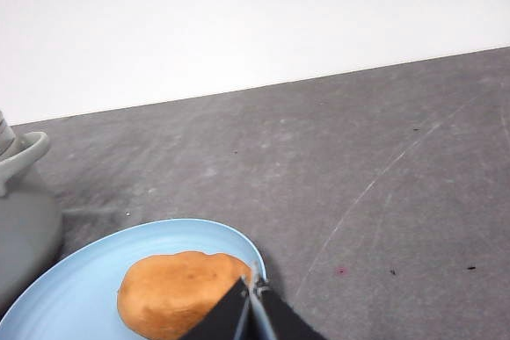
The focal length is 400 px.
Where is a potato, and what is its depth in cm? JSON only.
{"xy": [178, 295], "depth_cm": 24.2}
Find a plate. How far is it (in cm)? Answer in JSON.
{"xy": [60, 307], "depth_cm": 32.2}
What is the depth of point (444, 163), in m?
0.397
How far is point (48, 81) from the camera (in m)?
0.821
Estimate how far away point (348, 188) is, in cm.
39.7
